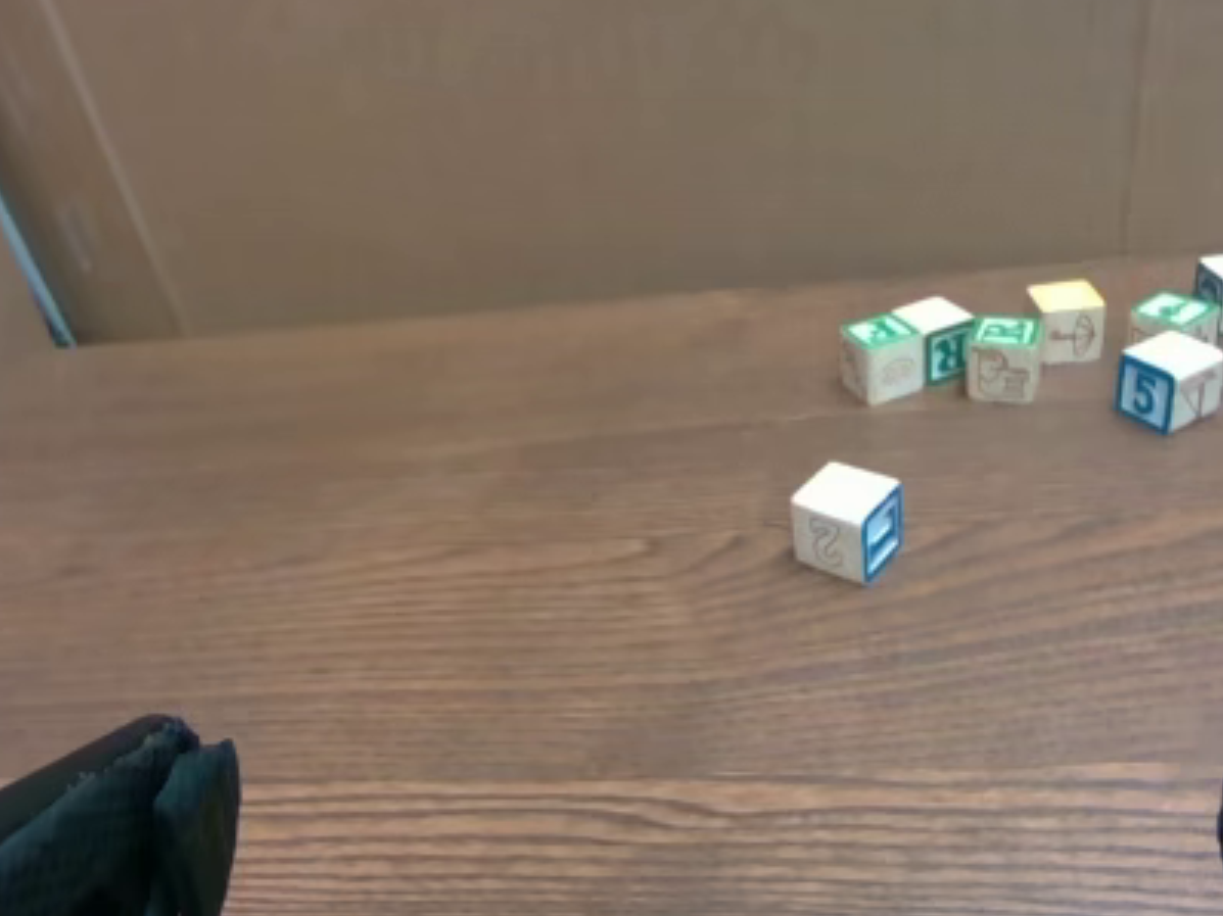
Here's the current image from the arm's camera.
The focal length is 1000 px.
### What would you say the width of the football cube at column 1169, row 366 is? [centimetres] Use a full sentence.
The width across the football cube at column 1169, row 366 works out to 4.2 centimetres.

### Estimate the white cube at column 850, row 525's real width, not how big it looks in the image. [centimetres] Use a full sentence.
The white cube at column 850, row 525 measures 4.5 centimetres across.

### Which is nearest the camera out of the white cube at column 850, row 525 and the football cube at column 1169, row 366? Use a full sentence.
From the camera's viewpoint, the closer of the white cube at column 850, row 525 and the football cube at column 1169, row 366 is the white cube.

